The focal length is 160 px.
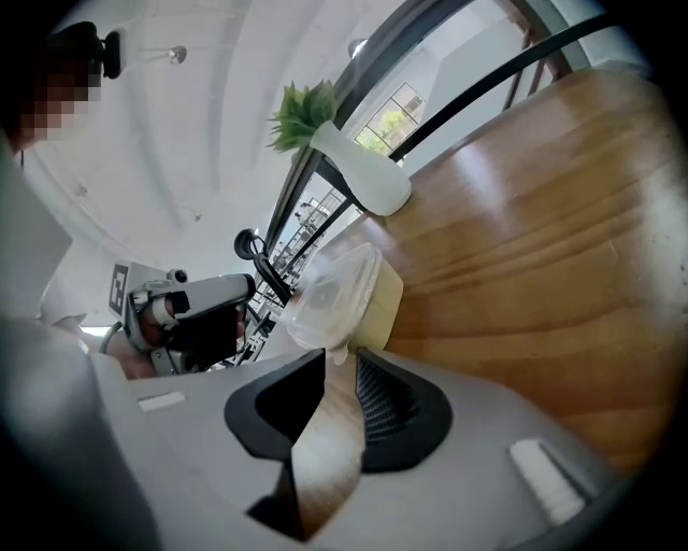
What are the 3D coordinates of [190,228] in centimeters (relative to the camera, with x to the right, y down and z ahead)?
(-382.2, -103.2, 322.3)

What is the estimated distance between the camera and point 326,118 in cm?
22.1

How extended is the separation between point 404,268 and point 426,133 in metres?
0.368

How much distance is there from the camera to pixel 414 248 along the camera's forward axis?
7.30 inches

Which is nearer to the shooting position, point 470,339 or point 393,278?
point 470,339

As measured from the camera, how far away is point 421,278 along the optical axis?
0.491 ft

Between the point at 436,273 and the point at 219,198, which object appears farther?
the point at 219,198

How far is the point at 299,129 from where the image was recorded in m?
0.214

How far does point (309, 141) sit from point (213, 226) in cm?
487.4

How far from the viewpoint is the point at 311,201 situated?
20.102ft

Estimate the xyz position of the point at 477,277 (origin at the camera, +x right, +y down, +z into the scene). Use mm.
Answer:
(102, 6, 100)

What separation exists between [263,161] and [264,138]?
809 mm

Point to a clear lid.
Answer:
[328,294]

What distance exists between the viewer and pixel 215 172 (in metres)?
3.189

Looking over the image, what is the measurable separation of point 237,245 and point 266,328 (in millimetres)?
790

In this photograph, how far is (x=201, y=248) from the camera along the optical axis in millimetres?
3483

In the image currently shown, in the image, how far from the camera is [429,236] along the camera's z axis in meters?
0.173
